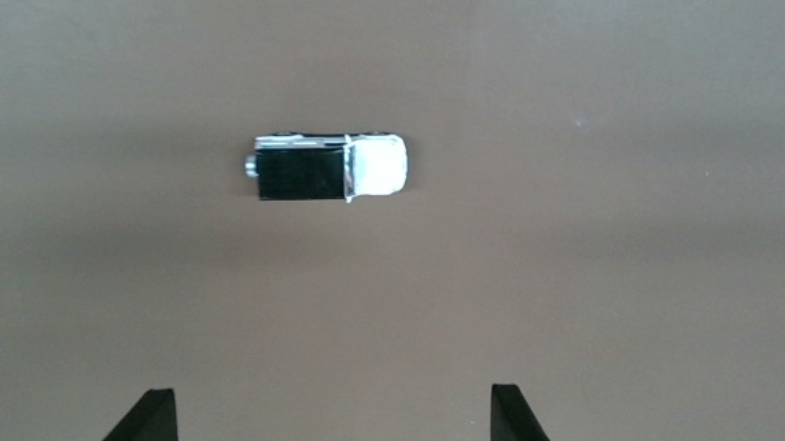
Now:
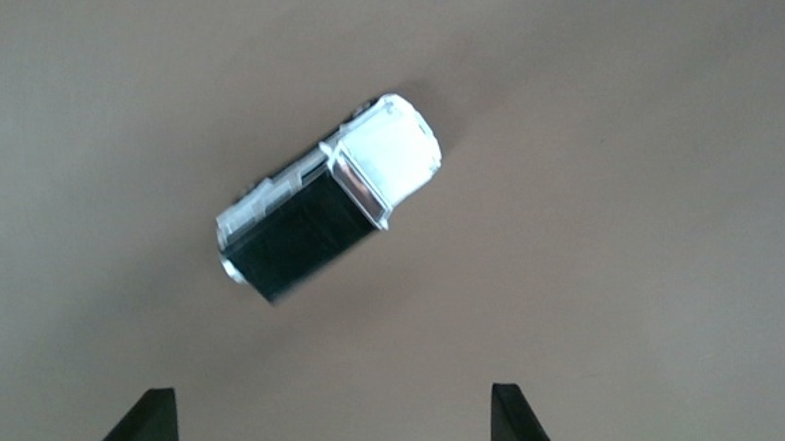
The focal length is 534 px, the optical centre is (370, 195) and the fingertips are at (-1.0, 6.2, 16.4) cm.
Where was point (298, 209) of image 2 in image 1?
[313, 158]
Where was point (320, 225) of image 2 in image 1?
[318, 175]
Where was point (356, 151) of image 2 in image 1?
[360, 151]
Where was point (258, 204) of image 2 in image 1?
[290, 141]
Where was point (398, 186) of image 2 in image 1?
[368, 186]
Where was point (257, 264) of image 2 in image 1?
[268, 171]
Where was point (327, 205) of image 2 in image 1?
[330, 166]
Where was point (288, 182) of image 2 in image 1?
[315, 142]
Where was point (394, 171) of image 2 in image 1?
[372, 177]
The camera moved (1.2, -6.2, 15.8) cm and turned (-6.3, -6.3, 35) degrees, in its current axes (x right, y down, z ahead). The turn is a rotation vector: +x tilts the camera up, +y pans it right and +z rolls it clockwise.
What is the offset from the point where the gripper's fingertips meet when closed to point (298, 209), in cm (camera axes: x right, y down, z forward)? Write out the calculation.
In image 1: (313, 158)
Lens distortion: small
With the camera's turn undone = (313, 158) rotated by (6.3, 6.3, -35) degrees = (340, 125)
Shift in y = 125 − 209 = -84 px
Pixels from centre = 125 − 195 = -70 px
Depth = (focal length × move down − pixels from centre × move ahead) / shift = (534 × (-6.2) − (-70) × 15.8) / (-84) = (-3310.8 − (-1106)) / (-84) = -2204.8 / (-84) = 26.2 cm
Right of the camera = (x − centre x) × depth / focal length = (298 − 370) × 26.2 / 534 = -3.5 cm
Down from the camera = (y − centre y) × depth / focal length = (209 − 195) × 26.2 / 534 = 0.7 cm
Offset = (right, down, depth) − fingertips = (-3.5, 0.7, 26.2) − (-1.0, 6.2, 16.4) = (-2.5, -5.5, 9.8) cm
Between the fingers? no
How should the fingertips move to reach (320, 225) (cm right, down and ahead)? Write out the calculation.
In image 1: (318, 175)
Lens distortion: small
With the camera's turn undone = (318, 175) rotated by (6.3, 6.3, -35) degrees = (354, 136)
Shift in y = 136 − 225 = -89 px
Pixels from centre = 136 − 195 = -59 px
Depth = (focal length × move down − pixels from centre × move ahead) / shift = (534 × (-6.2) − (-59) × 15.8) / (-89) = (-3310.8 − (-932.2)) / (-89) = -2378.6 / (-89) = 26.7 cm
Right of the camera = (x − centre x) × depth / focal length = (320 − 370) × 26.7 / 534 = -2.5 cm
Down from the camera = (y − centre y) × depth / focal length = (225 − 195) × 26.7 / 534 = 1.5 cm
Offset = (right, down, depth) − fingertips = (-2.5, 1.5, 26.7) − (-1.0, 6.2, 16.4) = (-1.5, -4.7, 10.3) cm
Between the fingers? no
